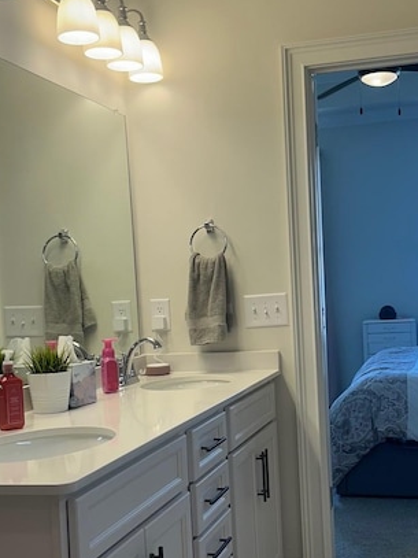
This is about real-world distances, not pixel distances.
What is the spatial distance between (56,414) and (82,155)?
3.22ft

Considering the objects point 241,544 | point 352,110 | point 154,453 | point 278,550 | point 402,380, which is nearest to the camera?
point 154,453

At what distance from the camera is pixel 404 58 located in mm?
2839

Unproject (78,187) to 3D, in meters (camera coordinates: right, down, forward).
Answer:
(-0.45, -0.32, 2.78)

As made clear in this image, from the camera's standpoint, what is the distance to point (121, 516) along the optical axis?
1.62m

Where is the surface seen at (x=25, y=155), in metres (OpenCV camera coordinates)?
(-0.56, -0.37, 2.45)

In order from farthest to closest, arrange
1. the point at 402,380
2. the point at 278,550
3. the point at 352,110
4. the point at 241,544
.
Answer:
1. the point at 352,110
2. the point at 402,380
3. the point at 278,550
4. the point at 241,544

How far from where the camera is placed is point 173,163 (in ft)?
10.2

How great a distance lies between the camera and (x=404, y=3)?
9.29 ft

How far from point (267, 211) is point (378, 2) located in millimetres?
856

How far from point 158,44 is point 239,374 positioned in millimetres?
1327

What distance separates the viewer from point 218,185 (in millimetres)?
3050

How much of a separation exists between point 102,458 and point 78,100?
1594 mm

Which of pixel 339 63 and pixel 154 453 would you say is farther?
pixel 339 63

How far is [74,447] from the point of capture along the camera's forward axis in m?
1.93

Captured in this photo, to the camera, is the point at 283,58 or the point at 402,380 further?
the point at 402,380

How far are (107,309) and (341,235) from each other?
4035mm

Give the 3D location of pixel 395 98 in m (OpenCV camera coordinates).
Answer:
(1.44, -1.39, 6.01)

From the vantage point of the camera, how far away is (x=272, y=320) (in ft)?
9.77

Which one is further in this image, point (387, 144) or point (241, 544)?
point (387, 144)

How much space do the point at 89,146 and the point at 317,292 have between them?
39.1 inches

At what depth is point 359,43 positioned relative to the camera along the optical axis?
2.86 metres

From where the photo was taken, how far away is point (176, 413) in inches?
82.7
